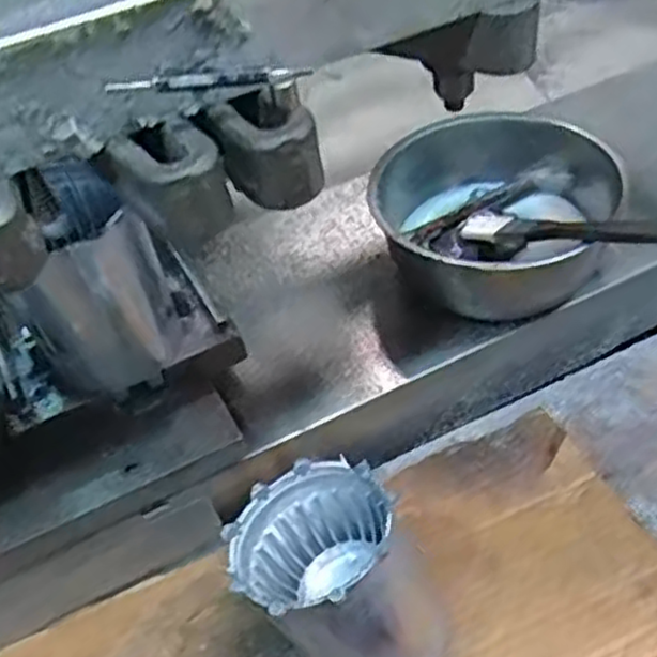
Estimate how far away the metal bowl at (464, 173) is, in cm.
61.5
